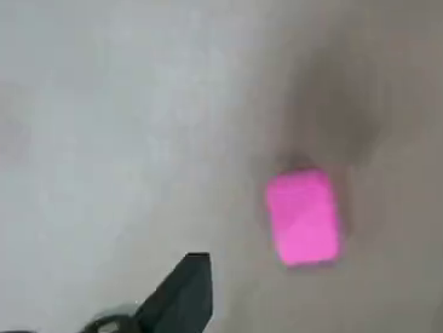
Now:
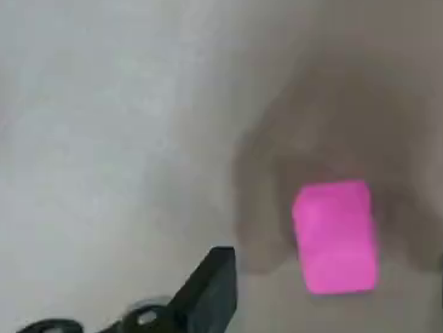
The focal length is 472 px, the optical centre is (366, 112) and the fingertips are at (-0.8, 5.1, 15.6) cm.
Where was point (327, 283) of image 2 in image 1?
[297, 256]
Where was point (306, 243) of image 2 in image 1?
[276, 223]
